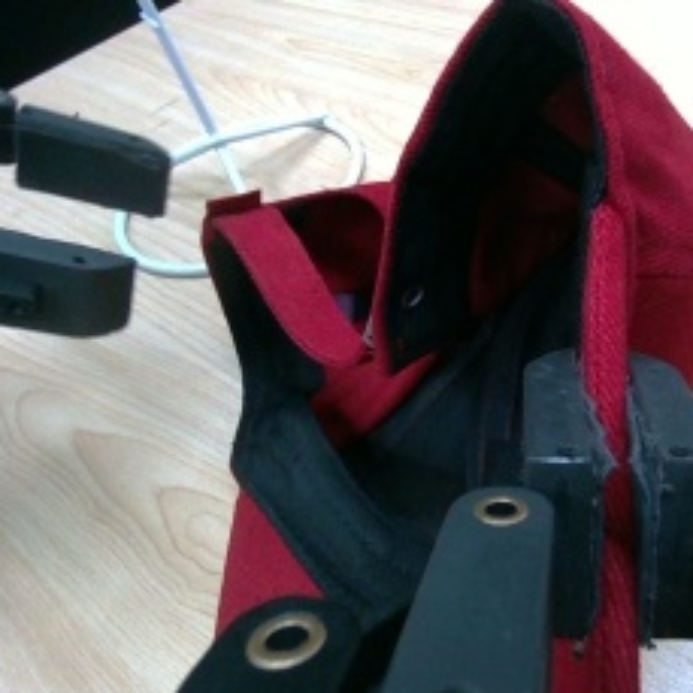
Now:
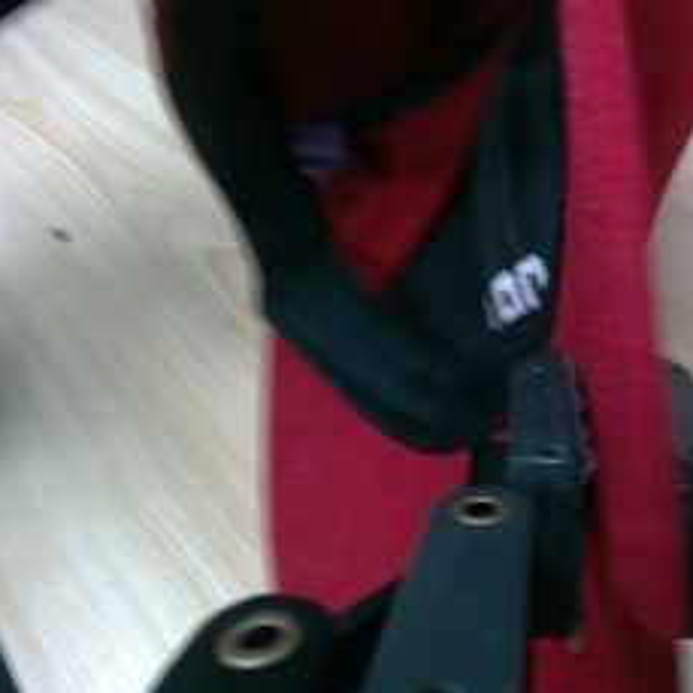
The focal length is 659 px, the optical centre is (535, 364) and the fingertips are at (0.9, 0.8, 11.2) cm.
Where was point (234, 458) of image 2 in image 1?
[102, 665]
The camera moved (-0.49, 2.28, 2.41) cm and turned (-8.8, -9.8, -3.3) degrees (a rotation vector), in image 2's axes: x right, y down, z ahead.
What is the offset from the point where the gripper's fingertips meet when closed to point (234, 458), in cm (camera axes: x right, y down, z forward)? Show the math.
In image 1: (102, 665)
Lens distortion: small
Without the rotation = (102, 665) rotated by (8.8, 9.8, 3.3) degrees = (254, 511)
Disparity in y = 511 - 458 = 53 px
Pixels from centre = 511 - 364 = 147 px
Depth = (focal length × move down - pixels from centre × move ahead) / disparity = (659 × 2.28 - 147 × 2.41) / 53 = (1502.52 - 354.27) / 53 = 1148.25 / 53 = 21.7 cm
Right of the camera = (x - centre x) × depth / focal length = (234 - 535) × 21.7 / 659 = -9.9 cm
Down from the camera = (y - centre y) × depth / focal length = (458 - 364) × 21.7 / 659 = 3.1 cm
Offset = (right, down, depth) - fingertips = (-9.9, 3.1, 21.7) - (0.9, 0.8, 11.2) = (-10.8, 2.3, 10.5) cm
If I closed now, would that point be between the fingertips? no
